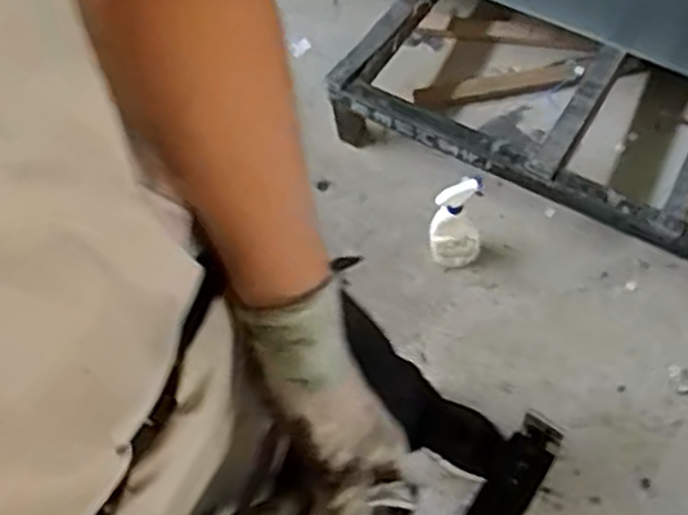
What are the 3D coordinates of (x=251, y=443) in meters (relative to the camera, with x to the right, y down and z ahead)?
(-0.058, 0.123, 0.541)

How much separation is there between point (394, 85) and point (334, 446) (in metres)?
1.488

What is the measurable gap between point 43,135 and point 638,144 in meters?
1.750

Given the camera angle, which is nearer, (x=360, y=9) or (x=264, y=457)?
(x=264, y=457)

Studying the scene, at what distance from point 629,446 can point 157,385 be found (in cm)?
123.1

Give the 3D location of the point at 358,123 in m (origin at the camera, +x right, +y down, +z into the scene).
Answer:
(0.039, -0.307, 1.783)

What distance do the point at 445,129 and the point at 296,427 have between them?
1.168 m

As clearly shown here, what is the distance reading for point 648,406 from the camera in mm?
1440

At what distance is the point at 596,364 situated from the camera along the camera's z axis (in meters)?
1.501

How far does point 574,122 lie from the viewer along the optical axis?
155.9 centimetres

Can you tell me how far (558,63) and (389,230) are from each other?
0.590 meters

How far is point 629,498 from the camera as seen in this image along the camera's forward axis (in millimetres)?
1370

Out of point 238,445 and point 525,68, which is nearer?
point 238,445

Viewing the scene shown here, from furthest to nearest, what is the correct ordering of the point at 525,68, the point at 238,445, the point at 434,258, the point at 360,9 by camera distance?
1. the point at 360,9
2. the point at 525,68
3. the point at 434,258
4. the point at 238,445

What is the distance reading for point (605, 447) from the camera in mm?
1418

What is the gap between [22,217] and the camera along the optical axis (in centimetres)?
31.8

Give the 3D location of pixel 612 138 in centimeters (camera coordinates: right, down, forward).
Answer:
(62.7, -27.8, 173.4)

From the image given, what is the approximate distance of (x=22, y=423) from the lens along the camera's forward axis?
340 mm

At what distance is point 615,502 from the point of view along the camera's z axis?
4.499ft

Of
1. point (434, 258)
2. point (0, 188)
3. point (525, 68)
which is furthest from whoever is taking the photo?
point (525, 68)

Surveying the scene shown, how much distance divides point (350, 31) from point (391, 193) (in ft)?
1.924

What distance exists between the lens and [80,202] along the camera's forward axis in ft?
1.120

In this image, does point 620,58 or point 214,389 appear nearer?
point 214,389
